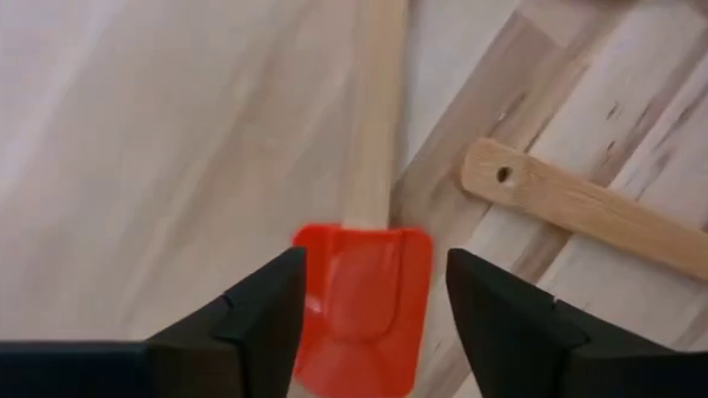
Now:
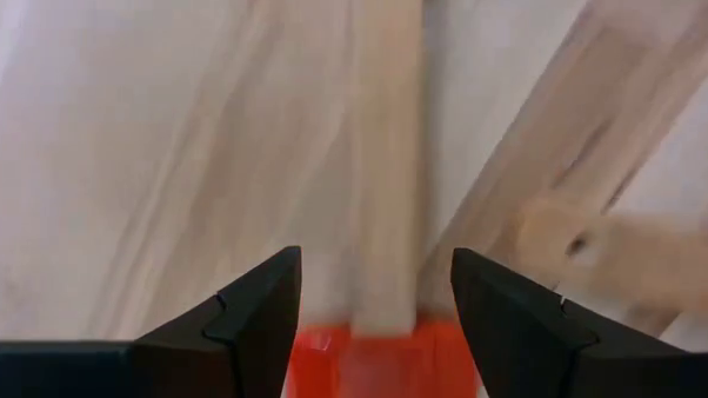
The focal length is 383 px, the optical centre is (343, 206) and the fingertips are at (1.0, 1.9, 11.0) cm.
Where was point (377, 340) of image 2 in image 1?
[360, 233]
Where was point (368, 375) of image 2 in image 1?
[352, 260]
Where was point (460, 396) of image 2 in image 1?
[419, 285]
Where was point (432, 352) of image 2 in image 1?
[400, 246]
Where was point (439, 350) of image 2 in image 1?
[405, 245]
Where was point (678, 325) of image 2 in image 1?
[572, 242]
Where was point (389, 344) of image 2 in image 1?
[369, 237]
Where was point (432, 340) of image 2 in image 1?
[400, 237]
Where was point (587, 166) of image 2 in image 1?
[512, 121]
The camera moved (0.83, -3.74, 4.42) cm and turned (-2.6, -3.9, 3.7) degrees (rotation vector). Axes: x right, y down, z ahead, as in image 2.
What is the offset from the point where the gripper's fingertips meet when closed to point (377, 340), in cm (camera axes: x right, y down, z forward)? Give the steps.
In image 1: (360, 233)
Lens distortion: small
Corrected for the turn = (360, 233) rotated by (2.6, 3.9, -3.7) degrees = (387, 214)
Parallax in y = 214 − 340 = -126 px
Pixels from centre = 214 − 206 = 8 px
Depth = (focal length × move down − pixels from centre × move ahead) ÷ parallax = (383 × (-3.74) − 8 × 4.42) ÷ (-126) = (-1432.42 − 35.36) ÷ (-126) = -1467.78 ÷ (-126) = 11.6 cm
Right of the camera = (x − centre x) × depth ÷ focal length = (377 − 343) × 11.6 ÷ 383 = 1.0 cm
Down from the camera = (y − centre y) × depth ÷ focal length = (340 − 206) × 11.6 ÷ 383 = 4.1 cm
Offset = (right, down, depth) − fingertips = (1.0, 4.1, 11.6) − (1.0, 1.9, 11.0) = (0.0, 2.2, 0.6) cm
Would closing now pinch that exact spot? no
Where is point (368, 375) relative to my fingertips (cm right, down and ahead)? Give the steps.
In image 1: (352, 260)
Lens distortion: small
Corrected for the turn = (352, 260) rotated by (2.6, 3.9, -3.7) degrees = (381, 241)
Parallax in y = 241 − 375 = -134 px
Pixels from centre = 241 − 206 = 35 px
Depth = (focal length × move down − pixels from centre × move ahead) ÷ parallax = (383 × (-3.74) − 35 × 4.42) ÷ (-134) = (-1432.42 − 154.7) ÷ (-134) = -1587.12 ÷ (-134) = 11.8 cm
Right of the camera = (x − centre x) × depth ÷ focal length = (368 − 343) × 11.8 ÷ 383 = 0.8 cm
Down from the camera = (y − centre y) × depth ÷ focal length = (375 − 206) × 11.8 ÷ 383 = 5.2 cm
Offset = (right, down, depth) − fingertips = (0.8, 5.2, 11.8) − (1.0, 1.9, 11.0) = (-0.2, 3.3, 0.8) cm
Would closing now pinch that exact spot? no
